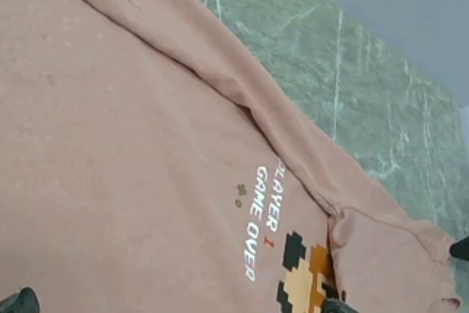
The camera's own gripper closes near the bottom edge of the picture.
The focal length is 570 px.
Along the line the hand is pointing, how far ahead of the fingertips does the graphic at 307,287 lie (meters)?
0.215 m
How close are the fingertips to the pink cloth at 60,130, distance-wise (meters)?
0.256 m
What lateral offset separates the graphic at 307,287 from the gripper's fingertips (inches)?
Right: 3.9 in
